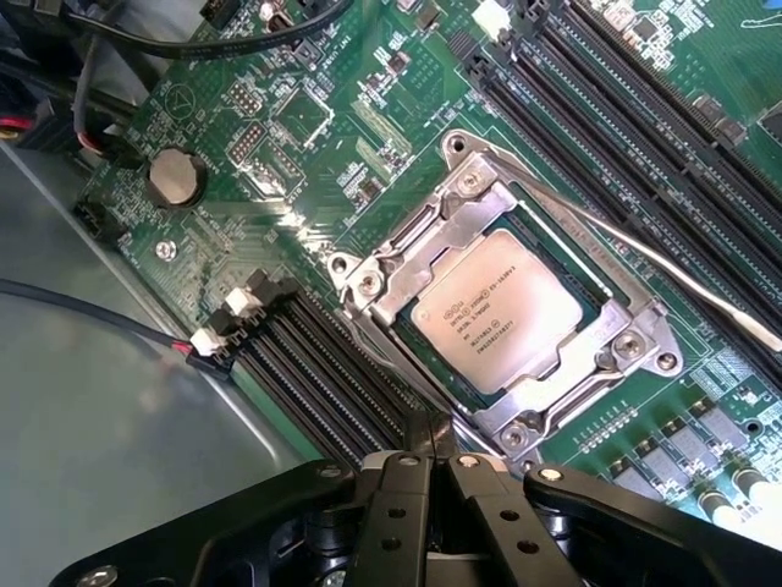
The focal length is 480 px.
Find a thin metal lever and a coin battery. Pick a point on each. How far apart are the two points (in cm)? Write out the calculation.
Thin metal lever: at (677, 273), depth ≈ 12.4 cm
Coin battery: at (175, 177), depth ≈ 17.4 cm
Difference in the image plane ≈ 15.7 cm
Depth difference = 17.4 − 12.4 = 5.0 cm
Straight-line distance = √(difference in the image plane² + depth difference²) = √(15.7² + 5.0²) = 16.5 cm
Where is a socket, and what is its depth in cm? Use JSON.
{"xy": [378, 263], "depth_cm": 16.0}
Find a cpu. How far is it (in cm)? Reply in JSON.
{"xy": [506, 308], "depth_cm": 15.0}
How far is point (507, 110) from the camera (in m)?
0.148
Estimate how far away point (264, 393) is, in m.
0.180
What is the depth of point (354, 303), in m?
0.165
